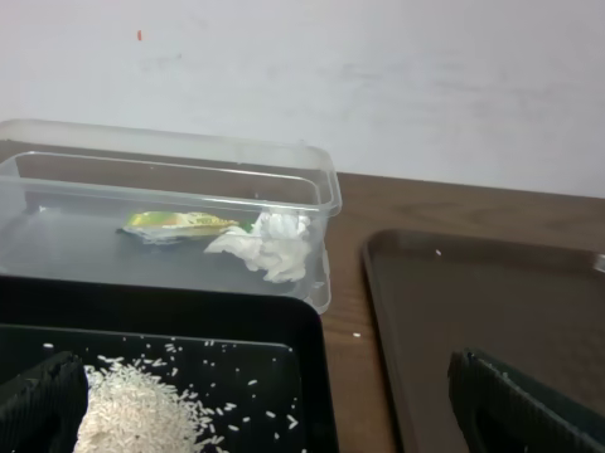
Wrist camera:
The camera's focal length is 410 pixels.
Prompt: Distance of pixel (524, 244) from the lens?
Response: 47.7cm.

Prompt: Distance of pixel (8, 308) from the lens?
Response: 28.8cm.

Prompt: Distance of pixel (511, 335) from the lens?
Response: 36.5cm.

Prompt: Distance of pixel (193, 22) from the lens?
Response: 51.5cm.

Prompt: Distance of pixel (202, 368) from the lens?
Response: 28.5cm.

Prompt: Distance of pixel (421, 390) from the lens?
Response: 30.0cm.

